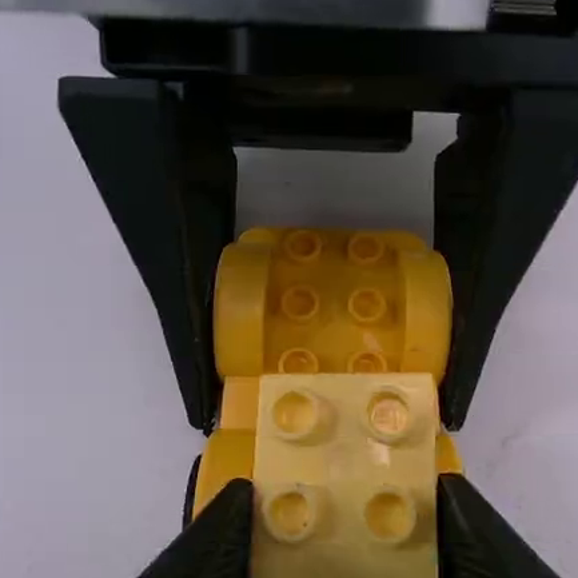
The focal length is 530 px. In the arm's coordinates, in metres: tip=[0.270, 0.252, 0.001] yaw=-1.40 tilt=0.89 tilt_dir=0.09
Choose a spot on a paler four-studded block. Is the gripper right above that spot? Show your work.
Paler four-studded block: pixel (346, 447)
Where the gripper would land: (349, 506)
Offset right in the picture ≈ -0.002 m
Offset up in the picture ≈ 0.008 m
Picture right, in the arm's axes = (cos(yaw), sin(yaw)) = (cos(-1.40), sin(-1.40)) = (0.170, -0.985)
Picture up, in the arm's axes = (-sin(yaw), cos(yaw)) = (0.985, 0.170)
Move = offset right * picture right + offset up * picture up = -0.002 * (0.170, -0.985) + 0.008 * (0.985, 0.170) = (0.008, 0.003) m
New position = tip + move = (0.270, 0.252) + (0.008, 0.003) = (0.278, 0.255) m
Distance to move = sqrt(0.008^2 + 0.003^2) = 0.009 m
Lined up (within 0.02 m)? 0.009 < 0.02, so yes
